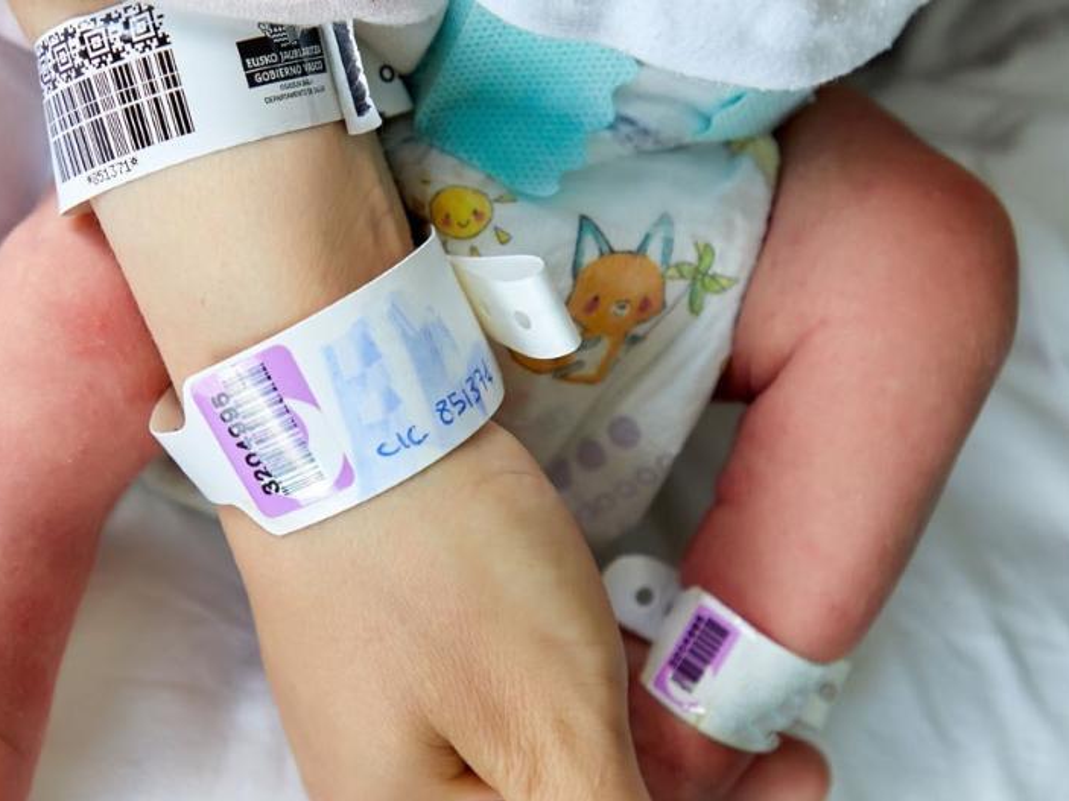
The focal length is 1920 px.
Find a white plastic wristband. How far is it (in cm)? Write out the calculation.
Location: (362, 388)
Edge pixels: (190, 478), (552, 291)
Span in pixels = √((552 − 190)² + (478 − 291)²) = 407 px
Physical span ≈ 7.3 cm
Depth = focal length × physical span / span in pixels = 1920 × 7.3 / 407 = 34.4 cm
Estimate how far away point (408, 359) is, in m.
0.344
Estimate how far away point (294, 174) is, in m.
0.350
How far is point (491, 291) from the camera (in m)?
0.358
